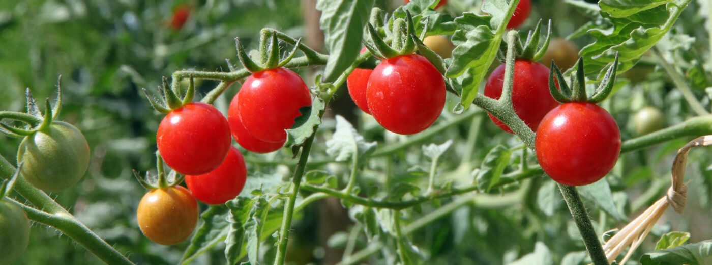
[request] Work out how far the unripe green tomato located at x=54, y=157 is from the spot at x=255, y=88.
(1) 3.3 cm (2) 15.0 cm (3) 7.0 cm
[reply] 3
[request] Report the depth difference of the cluster of tomatoes located at x=217, y=150 with respect to the spot at x=330, y=11.
(1) 3.4 cm (2) 6.4 cm (3) 12.1 cm
[reply] 2
[request] Need depth of the tomato leaf located at x=305, y=123 from the camera.
(1) 52.7 cm (2) 18.3 cm (3) 10.8 cm (4) 31.1 cm
[reply] 4
[request] Between the yellow-orange tomato located at x=168, y=215 and the cluster of tomatoes located at x=217, y=150, what's the distance?
(1) 6.9 cm (2) 4.1 cm
[reply] 2
[request] Please compute the straight-line distance between the tomato leaf located at x=305, y=123 and the green calyx located at x=581, y=84.
(1) 24.0 cm (2) 8.9 cm (3) 14.6 cm
[reply] 2
[request] Estimate how far from the lens the yellow-orange tomato located at x=168, y=215 is.
(1) 169.3 cm (2) 78.0 cm (3) 367.8 cm (4) 35.9 cm
[reply] 4
